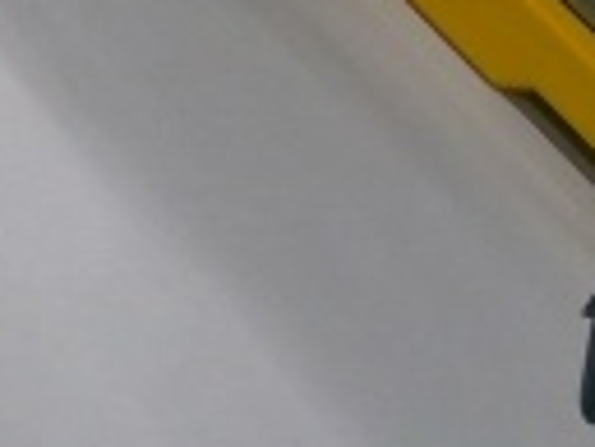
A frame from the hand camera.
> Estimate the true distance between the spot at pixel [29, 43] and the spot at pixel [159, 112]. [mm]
They're about 30 mm apart.
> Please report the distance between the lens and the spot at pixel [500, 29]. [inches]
Depth: 11 in.
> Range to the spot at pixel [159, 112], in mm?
It's roughly 203 mm from the lens.
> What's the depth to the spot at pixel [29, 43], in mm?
It's 193 mm away.
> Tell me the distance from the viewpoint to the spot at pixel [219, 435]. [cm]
I'd say 16 cm.
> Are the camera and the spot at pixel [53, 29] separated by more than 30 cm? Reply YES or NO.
NO
